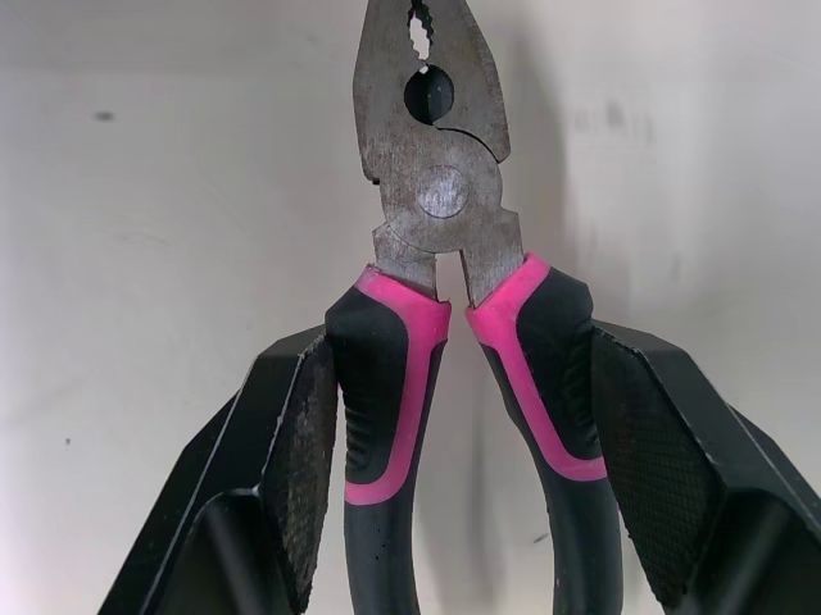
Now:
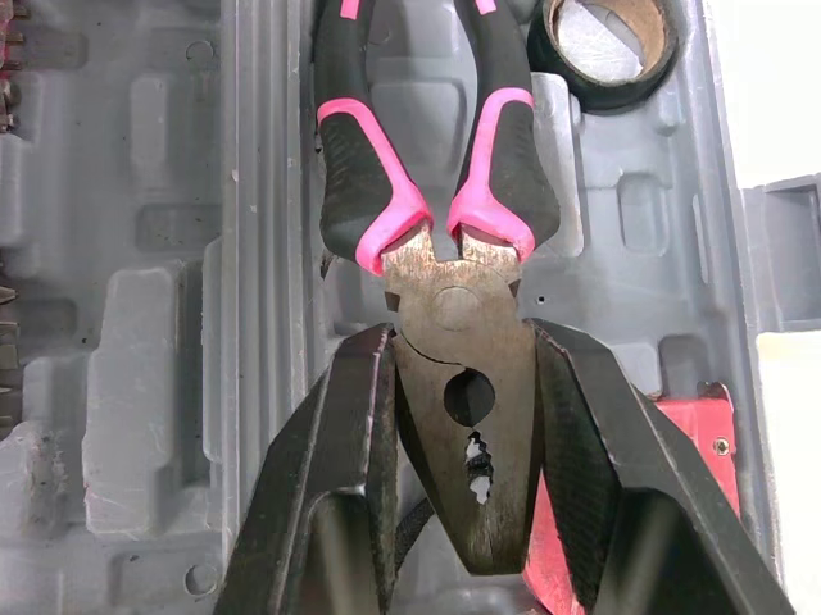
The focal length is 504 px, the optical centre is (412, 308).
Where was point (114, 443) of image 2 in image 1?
out of view
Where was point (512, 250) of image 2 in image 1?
moved
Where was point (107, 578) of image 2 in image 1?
out of view
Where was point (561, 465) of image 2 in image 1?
on the gripper
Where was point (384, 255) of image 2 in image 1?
moved
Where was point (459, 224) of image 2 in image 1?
moved
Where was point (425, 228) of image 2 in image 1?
moved
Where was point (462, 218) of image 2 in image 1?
moved
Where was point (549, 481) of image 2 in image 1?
on the gripper
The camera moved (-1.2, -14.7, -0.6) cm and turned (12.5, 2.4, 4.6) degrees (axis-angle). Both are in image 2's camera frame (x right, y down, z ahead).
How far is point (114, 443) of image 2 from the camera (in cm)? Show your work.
Same point in image 1: out of view, so can't triangulate
Estimated depth: about 11.8 cm
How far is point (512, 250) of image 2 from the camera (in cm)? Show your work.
Same point in image 1: it moved, so can't triangulate
Estimated depth: about 9.3 cm
